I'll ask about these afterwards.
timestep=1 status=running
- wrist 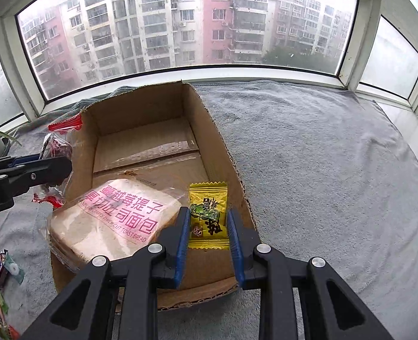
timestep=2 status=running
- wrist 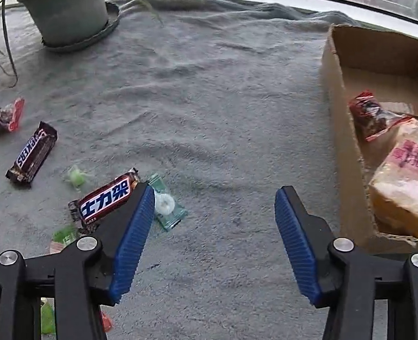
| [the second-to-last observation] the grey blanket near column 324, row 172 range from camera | 0.225 meters |
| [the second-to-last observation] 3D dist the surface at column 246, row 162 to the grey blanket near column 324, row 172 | 0.118 meters |
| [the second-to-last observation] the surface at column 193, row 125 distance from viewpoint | 0.253 meters |
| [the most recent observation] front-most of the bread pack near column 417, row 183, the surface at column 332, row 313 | the surface at column 332, row 313 |
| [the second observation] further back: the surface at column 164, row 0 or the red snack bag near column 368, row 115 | the surface at column 164, row 0 |
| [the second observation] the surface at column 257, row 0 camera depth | 0.393 meters |
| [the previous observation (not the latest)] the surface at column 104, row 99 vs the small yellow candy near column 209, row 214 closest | the small yellow candy near column 209, row 214 |
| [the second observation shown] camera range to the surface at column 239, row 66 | 0.327 meters |
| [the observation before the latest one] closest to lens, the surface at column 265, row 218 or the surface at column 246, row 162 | the surface at column 265, row 218 |
